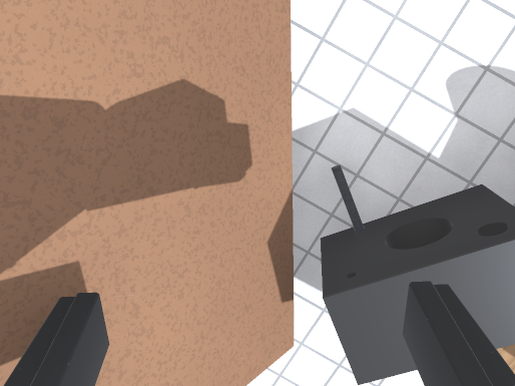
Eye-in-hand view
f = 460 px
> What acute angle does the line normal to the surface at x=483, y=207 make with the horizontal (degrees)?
approximately 0°
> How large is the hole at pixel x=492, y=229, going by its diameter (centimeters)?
approximately 1.1 centimeters
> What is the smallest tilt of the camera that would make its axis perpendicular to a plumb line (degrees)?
approximately 73°
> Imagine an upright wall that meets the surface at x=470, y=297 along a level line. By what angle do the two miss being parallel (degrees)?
approximately 90°
